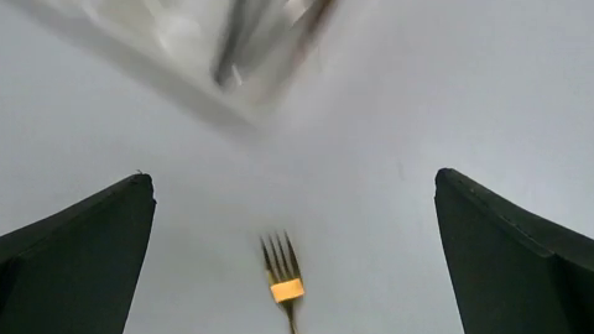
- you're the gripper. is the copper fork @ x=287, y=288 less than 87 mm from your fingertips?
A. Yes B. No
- B
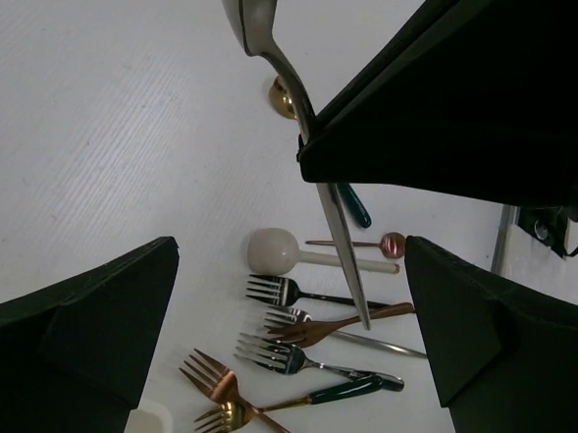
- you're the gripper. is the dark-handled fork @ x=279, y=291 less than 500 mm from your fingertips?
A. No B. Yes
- B
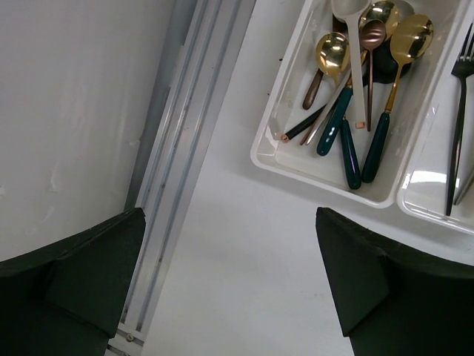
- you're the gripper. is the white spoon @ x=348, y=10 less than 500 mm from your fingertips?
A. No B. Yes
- B
